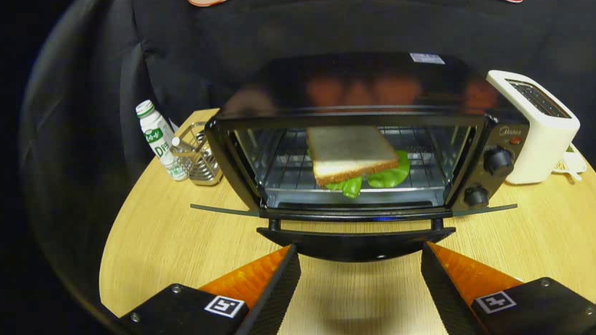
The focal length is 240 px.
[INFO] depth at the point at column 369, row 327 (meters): 0.201
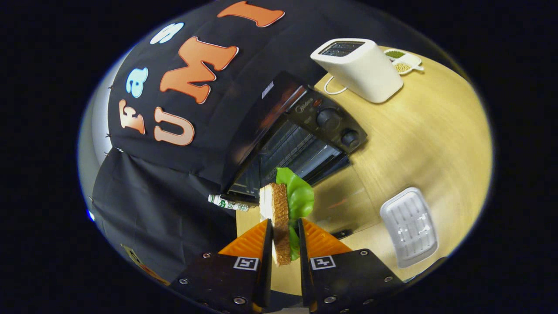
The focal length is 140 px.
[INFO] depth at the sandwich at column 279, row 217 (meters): 0.126
